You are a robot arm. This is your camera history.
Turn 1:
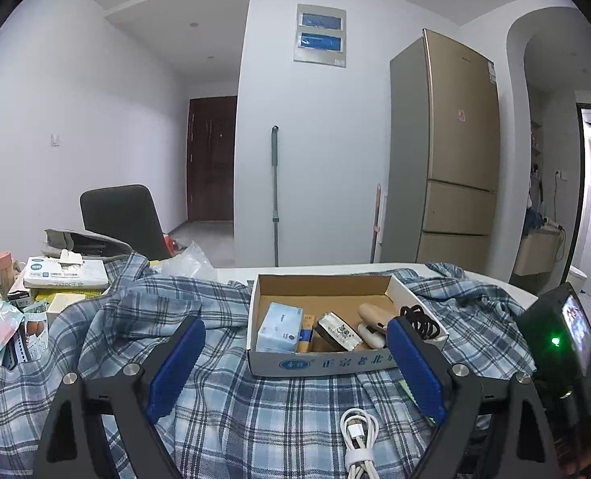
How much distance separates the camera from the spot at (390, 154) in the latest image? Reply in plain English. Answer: About 1417 mm from the camera.
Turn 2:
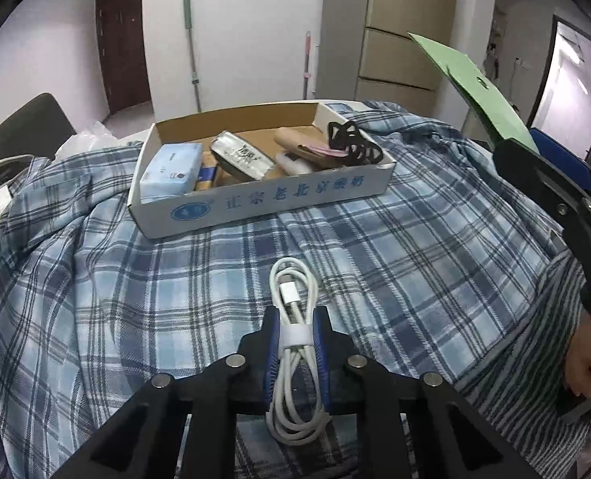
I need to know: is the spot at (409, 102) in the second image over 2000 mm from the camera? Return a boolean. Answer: False
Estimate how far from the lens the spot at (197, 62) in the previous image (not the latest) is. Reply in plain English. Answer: Looks like 2566 mm.
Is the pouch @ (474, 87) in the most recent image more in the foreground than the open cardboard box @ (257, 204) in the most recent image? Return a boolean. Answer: True
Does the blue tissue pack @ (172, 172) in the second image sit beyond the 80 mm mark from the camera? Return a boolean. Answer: True
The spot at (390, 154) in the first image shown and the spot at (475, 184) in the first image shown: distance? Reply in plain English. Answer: They're about 576 mm apart.
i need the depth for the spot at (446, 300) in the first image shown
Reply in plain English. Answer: Somewhere near 394 mm.
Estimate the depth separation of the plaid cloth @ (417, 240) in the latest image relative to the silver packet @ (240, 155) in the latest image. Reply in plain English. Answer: Estimated 36 mm.
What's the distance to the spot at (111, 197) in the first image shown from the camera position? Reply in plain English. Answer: About 742 mm.
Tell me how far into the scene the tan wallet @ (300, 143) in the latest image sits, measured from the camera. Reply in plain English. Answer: The camera is 217 mm from the tan wallet @ (300, 143) in the latest image.
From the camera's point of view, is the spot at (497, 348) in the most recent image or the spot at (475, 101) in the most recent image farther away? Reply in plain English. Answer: the spot at (497, 348) in the most recent image
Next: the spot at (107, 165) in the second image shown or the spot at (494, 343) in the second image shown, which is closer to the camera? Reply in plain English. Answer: It looks like the spot at (494, 343) in the second image shown is nearer.
